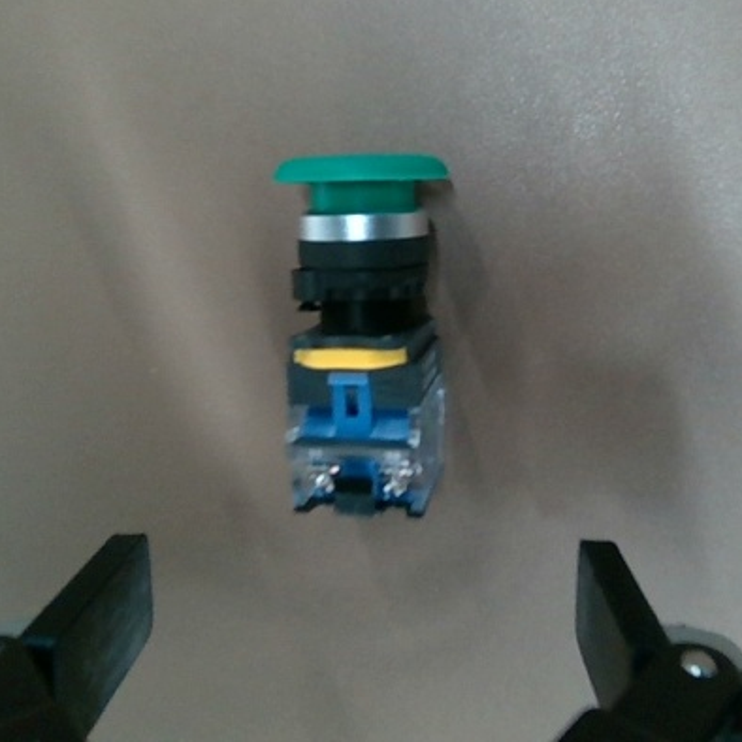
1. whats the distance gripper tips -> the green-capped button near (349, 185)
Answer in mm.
approx. 83 millimetres
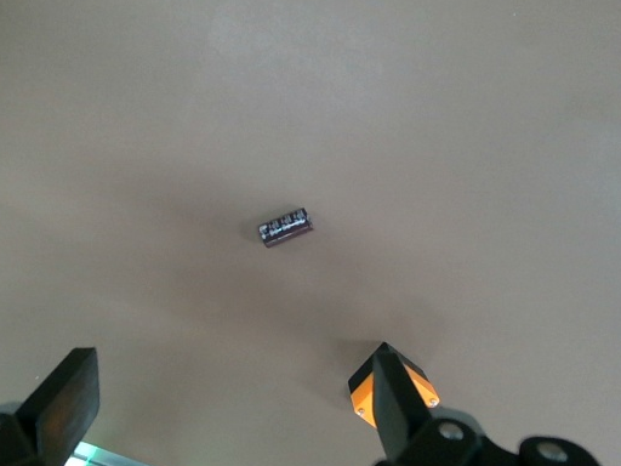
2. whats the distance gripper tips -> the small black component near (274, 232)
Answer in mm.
approx. 404 millimetres
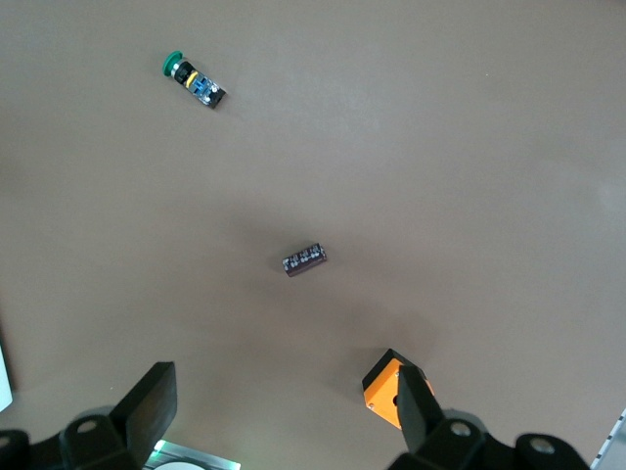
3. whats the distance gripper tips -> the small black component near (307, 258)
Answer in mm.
approx. 393 millimetres
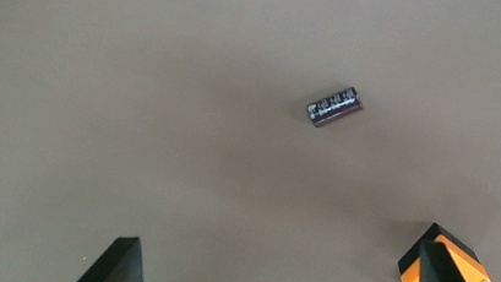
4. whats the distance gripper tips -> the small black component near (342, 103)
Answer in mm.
approx. 403 millimetres
